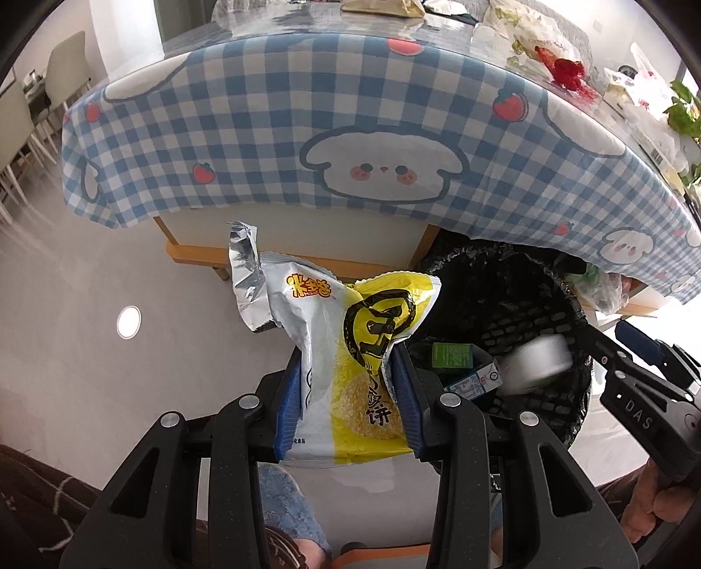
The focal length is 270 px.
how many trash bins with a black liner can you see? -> there's one.
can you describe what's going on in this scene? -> a gripper is holding a yellow and silver food packet near a black-lined bin with some rubbish in it. behind it is a table covered with a blue and white checked cloth with cartoon faces and strawberries, and there are some pale chairs off to the left on a light grey floor.
Give me the depth of the surface at (122, 275). -> About 53.1cm
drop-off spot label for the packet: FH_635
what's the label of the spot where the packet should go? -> FH_635
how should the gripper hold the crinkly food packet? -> gently, without crushing what's inside
As seen in the photo, which lies farther from the camera: the surface at (410, 146) or the surface at (518, 387)? -> The surface at (518, 387)
Estimate depth: the surface at (207, 177). -> About 20.6cm
how far away is the round white disc at (129, 322) from the camera in this shot -> About 48.2cm
